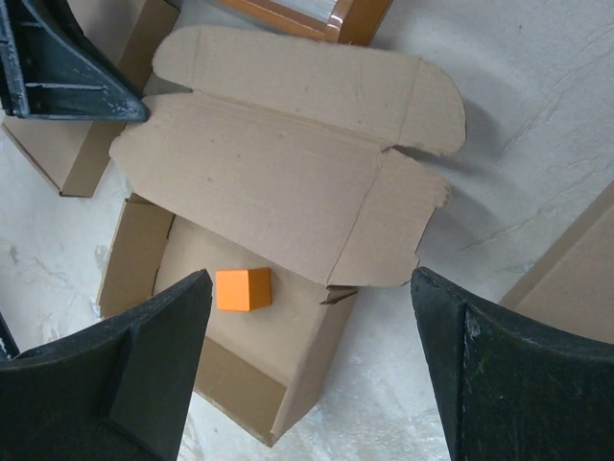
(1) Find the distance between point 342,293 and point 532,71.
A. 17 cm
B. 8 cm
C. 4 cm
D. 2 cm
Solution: A
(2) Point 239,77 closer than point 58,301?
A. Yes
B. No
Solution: A
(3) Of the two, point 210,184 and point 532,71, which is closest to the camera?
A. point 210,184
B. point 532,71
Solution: B
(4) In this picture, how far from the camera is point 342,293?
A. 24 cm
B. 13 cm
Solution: A
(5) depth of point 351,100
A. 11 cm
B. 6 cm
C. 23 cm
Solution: C
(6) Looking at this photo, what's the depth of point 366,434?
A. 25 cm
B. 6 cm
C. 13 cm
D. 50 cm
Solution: A
